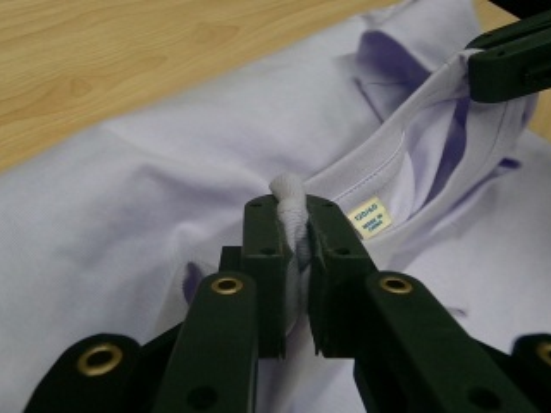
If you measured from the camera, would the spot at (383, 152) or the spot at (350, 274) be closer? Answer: The spot at (350, 274) is closest.
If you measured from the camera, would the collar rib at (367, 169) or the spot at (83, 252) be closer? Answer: The spot at (83, 252) is closest.
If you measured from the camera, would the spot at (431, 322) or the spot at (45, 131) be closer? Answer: The spot at (431, 322) is closest.
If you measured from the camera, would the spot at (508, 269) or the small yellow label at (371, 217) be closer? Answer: The small yellow label at (371, 217) is closest.
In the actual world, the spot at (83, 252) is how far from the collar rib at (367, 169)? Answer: That's roughly 11.6 centimetres.
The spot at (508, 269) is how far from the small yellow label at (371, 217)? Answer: About 9.3 centimetres apart.
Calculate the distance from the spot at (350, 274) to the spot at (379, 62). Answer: It comes to 18.2 centimetres.
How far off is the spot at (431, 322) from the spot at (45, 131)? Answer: About 19.1 centimetres.
